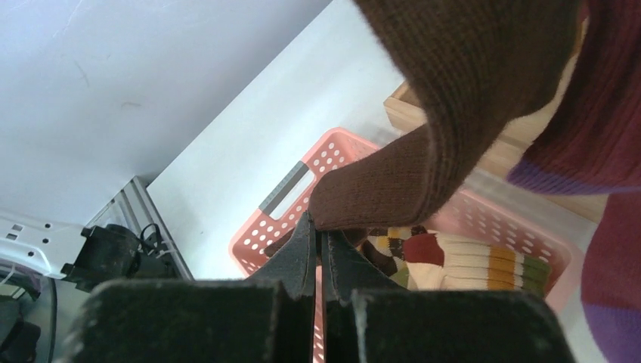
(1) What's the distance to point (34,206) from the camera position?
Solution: about 25.6 in
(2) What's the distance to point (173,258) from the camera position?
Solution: about 21.4 in
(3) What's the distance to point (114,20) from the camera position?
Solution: about 23.1 in
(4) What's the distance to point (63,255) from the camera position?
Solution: about 15.4 in
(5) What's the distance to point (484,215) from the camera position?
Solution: about 12.2 in
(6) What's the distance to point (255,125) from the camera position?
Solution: about 25.3 in
